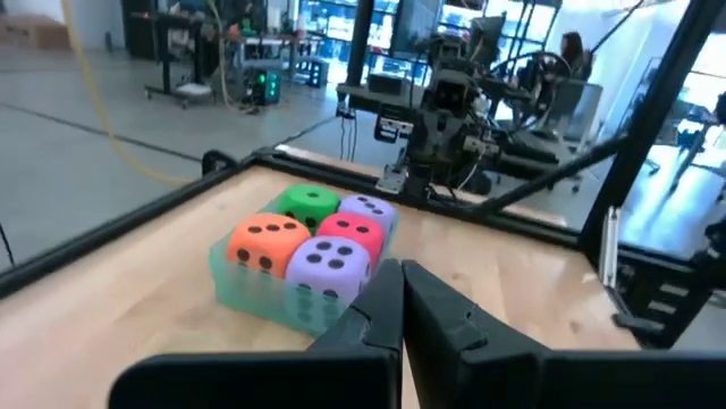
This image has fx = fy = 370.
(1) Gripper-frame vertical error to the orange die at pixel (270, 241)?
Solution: Down: 121 mm
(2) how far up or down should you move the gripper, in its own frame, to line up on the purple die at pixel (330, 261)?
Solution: Down: 131 mm
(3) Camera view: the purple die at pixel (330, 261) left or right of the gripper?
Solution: Left
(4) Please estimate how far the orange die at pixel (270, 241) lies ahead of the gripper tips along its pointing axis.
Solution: Around 281 mm
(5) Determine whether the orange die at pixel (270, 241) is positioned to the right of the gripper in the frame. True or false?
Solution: False
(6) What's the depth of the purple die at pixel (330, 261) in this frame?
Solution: Around 391 mm
